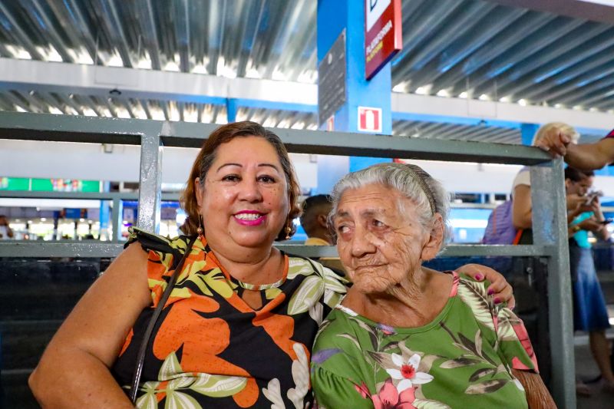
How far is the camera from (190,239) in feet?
4.34

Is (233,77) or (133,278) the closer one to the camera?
(133,278)

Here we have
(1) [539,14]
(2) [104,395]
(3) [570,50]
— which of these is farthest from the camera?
(3) [570,50]

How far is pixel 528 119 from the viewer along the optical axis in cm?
854

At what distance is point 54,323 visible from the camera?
1.29 m

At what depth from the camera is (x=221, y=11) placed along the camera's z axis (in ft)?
17.1

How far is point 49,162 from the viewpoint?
26.0 feet

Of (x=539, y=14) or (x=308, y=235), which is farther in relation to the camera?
(x=539, y=14)

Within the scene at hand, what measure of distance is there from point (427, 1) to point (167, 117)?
21.1ft

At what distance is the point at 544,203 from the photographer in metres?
1.68

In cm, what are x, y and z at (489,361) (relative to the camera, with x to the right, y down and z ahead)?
(53, 45, 121)

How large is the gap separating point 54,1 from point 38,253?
5.09m

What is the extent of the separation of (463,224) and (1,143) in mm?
12360

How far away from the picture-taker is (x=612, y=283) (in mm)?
3404

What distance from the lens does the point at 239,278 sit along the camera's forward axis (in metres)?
1.32

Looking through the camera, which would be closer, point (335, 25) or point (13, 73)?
point (335, 25)

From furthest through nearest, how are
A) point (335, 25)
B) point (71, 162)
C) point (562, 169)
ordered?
1. point (71, 162)
2. point (335, 25)
3. point (562, 169)

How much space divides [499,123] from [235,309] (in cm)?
889

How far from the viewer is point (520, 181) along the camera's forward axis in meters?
2.36

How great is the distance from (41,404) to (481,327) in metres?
1.17

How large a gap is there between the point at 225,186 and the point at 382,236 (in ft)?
1.65

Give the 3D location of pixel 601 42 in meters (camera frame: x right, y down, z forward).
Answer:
(4.18, -2.30, 5.96)

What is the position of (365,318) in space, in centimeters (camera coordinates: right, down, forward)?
(17, 34, 125)
